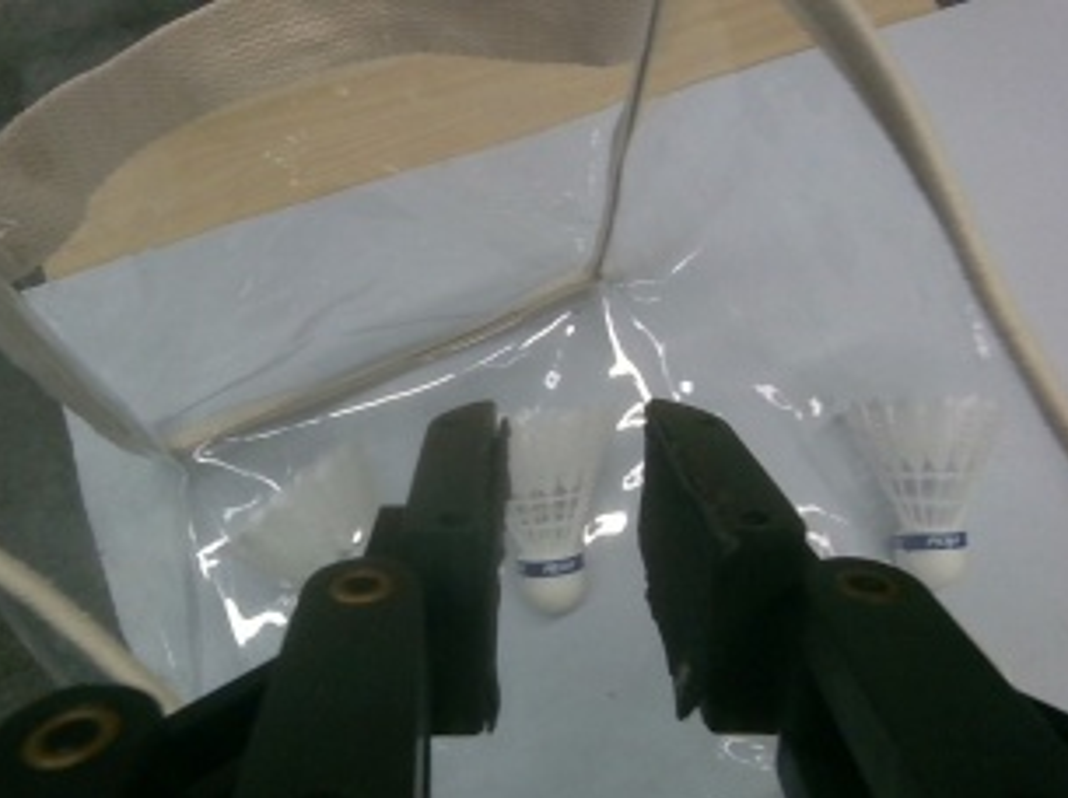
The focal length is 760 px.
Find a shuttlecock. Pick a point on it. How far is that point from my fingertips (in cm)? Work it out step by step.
Where the fingertips would meet: at (563, 470), depth: about 11.4 cm
Shuttlecock: at (551, 509), depth: about 28.3 cm
Forward = object depth - fingertip depth = 28.3 - 11.4 = 16.9 cm
Right of the fingertips: about 1.0 cm
Down from the fingertips: about 2.6 cm
Straight-line distance = sqrt(forward^2 + right^2 + down^2) = sqrt(16.9^2 + 1.0^2 + 2.6^2) = 17.1 cm
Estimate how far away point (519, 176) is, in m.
0.371
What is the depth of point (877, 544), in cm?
32.7
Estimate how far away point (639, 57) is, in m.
0.210
